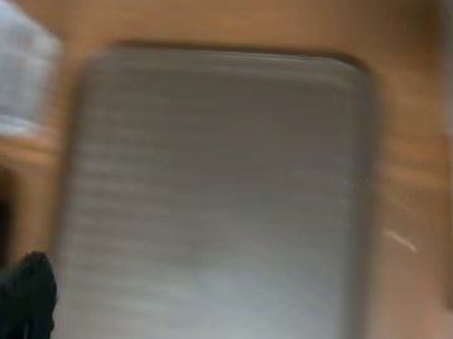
tool tip to the brown serving tray at [213, 189] along axis (centimeters) = 25.5
the brown serving tray at [213, 189] left-right relation to gripper = left
